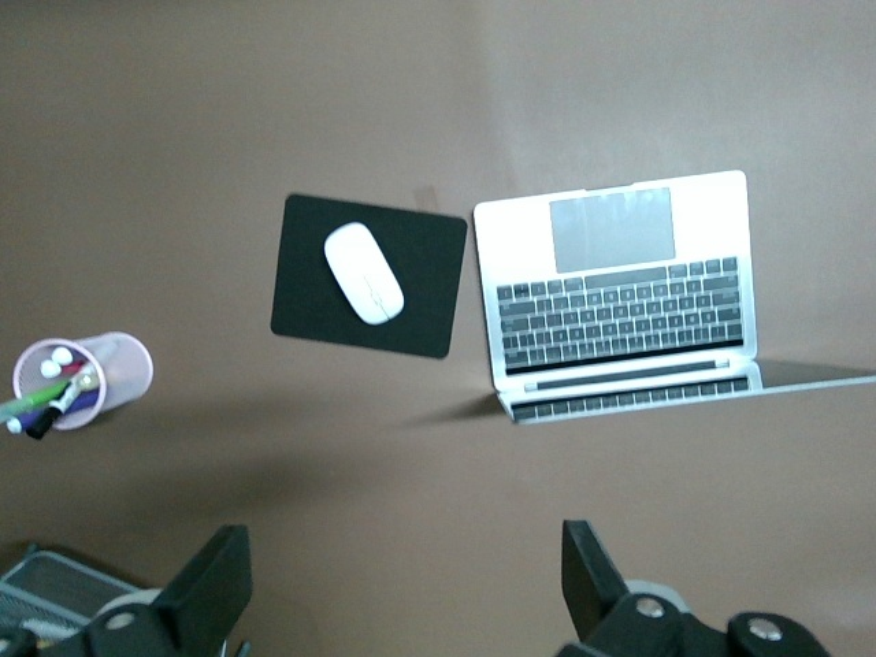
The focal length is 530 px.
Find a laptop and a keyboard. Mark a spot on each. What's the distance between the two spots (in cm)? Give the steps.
Laptop: at (619, 288), depth ≈ 59.3 cm
Keyboard: at (667, 308), depth ≈ 59.4 cm
Gap across the image ≈ 5.9 cm
Depth gap = 59.4 - 59.3 = 0.1 cm
Distance = √(gap across the image² + depth gap²) = √(5.9² + 0.1²) = 5.9 cm
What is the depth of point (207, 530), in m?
0.63
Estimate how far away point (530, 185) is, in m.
0.59
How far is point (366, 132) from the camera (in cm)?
58.5
